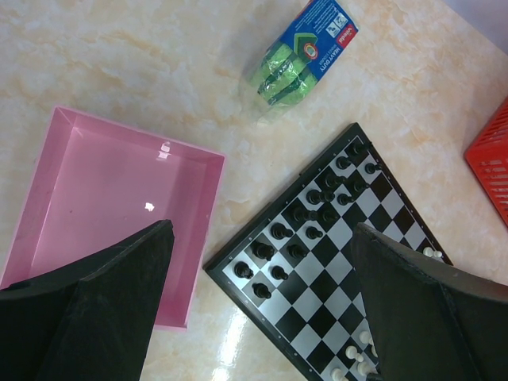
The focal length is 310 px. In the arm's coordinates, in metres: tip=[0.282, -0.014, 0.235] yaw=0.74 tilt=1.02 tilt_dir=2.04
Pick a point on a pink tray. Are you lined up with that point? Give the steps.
Pink tray: pixel (108, 178)
Where the gripper would land if lowered vertically: (186, 224)
Offset right in the picture ≈ -0.081 m
Offset up in the picture ≈ 0.047 m
Picture right, in the arm's axes = (cos(yaw), sin(yaw)) = (cos(0.74), sin(0.74)) = (0.738, 0.674)
Picture up, in the arm's axes = (-sin(yaw), cos(yaw)) = (-0.674, 0.738)
Move = offset right × picture right + offset up × picture up = -0.081 × (0.738, 0.674) + 0.047 × (-0.674, 0.738) = (-0.091, -0.020) m
New position = tip + move = (0.282, -0.014) + (-0.091, -0.020) = (0.191, -0.034) m
Distance to move = √((-0.091)² + (-0.020)²) = 0.093 m
Lined up (within 0.02 m)? 0.093 ≥ 0.02, so no
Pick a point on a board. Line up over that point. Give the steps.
Board: pixel (313, 317)
Where the gripper would land if lowered vertically: (186, 224)
Offset right in the picture ≈ 0.158 m
Offset up in the picture ≈ -0.116 m
Picture right, in the arm's axes = (cos(yaw), sin(yaw)) = (cos(0.74), sin(0.74)) = (0.738, 0.674)
Picture up, in the arm's axes = (-sin(yaw), cos(yaw)) = (-0.674, 0.738)
Move = offset right × picture right + offset up × picture up = 0.158 × (0.738, 0.674) + (-0.116) × (-0.674, 0.738) = (0.195, 0.021) m
New position = tip + move = (0.282, -0.014) + (0.195, 0.021) = (0.477, 0.007) m
Distance to move = √(0.195² + 0.021²) = 0.196 m
Lined up before the move (within 0.02 m)? 0.196 ≥ 0.02, so no
